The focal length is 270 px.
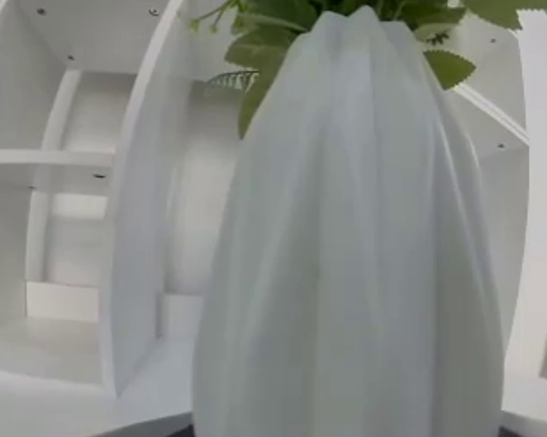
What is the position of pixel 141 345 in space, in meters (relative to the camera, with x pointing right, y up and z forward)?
(-0.202, -0.175, 0.359)

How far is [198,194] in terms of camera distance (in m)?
0.554

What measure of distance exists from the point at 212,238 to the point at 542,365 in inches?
53.40

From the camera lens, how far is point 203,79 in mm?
548

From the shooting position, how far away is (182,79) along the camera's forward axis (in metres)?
0.466

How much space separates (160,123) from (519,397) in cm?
68.3

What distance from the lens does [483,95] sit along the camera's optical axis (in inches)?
22.08

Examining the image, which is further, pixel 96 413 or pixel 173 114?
pixel 173 114

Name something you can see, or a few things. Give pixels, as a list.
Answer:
- white ribbed vase (348, 363)

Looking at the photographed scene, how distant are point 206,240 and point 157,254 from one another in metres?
0.101

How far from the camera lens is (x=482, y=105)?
411mm

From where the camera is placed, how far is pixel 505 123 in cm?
42.7

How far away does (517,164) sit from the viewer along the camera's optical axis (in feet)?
1.484

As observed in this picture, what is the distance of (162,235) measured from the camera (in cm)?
53.0

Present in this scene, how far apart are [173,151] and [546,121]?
1282mm

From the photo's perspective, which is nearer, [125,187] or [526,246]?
[125,187]

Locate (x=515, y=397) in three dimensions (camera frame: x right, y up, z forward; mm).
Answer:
(353, -252, 233)

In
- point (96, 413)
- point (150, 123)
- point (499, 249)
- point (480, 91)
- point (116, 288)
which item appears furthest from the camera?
point (480, 91)
